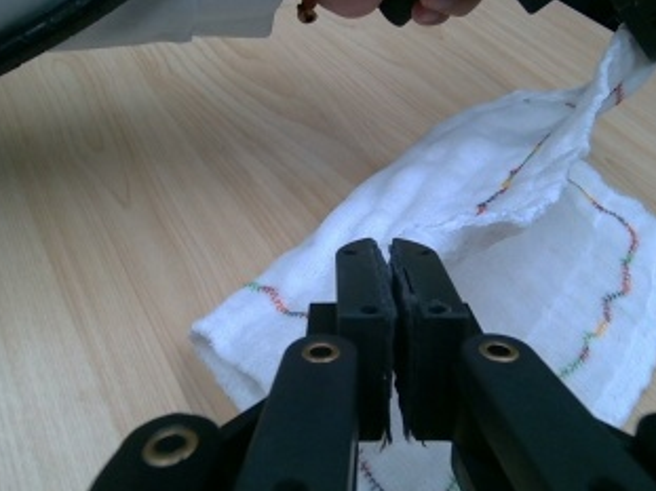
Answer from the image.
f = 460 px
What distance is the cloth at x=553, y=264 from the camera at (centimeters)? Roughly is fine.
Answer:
Approx. 24cm
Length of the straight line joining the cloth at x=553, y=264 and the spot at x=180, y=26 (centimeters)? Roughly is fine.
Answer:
Approx. 22cm
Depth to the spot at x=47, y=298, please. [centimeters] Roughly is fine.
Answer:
Approx. 21cm
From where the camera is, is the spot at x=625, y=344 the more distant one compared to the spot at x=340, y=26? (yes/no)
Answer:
No
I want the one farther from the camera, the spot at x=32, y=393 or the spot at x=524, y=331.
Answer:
The spot at x=524, y=331
